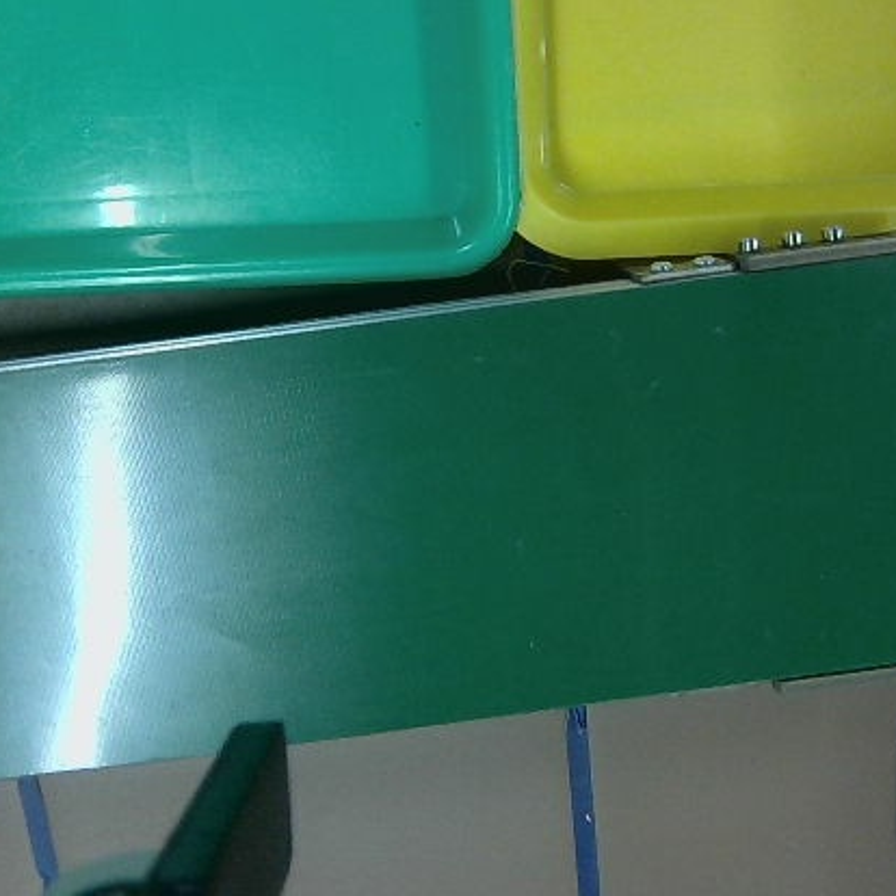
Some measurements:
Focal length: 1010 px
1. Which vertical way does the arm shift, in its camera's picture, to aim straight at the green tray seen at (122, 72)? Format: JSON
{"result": "up"}
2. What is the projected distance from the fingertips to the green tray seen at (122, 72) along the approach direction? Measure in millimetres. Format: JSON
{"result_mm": 238}
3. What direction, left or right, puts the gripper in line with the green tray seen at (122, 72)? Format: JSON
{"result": "left"}
